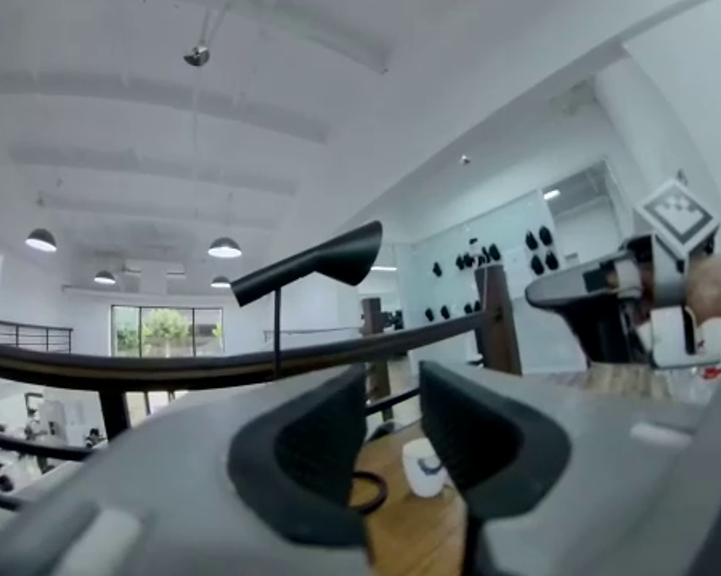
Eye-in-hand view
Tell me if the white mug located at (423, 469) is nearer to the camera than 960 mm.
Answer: yes
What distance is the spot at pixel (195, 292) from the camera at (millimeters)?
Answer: roughly 6835 mm
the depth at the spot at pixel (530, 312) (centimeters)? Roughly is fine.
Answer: roughly 304 cm
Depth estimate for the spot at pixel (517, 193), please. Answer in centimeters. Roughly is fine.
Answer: roughly 299 cm
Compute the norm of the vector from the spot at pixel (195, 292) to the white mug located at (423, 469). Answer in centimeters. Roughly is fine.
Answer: roughly 823 cm
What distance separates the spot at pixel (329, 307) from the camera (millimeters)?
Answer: roughly 4182 mm
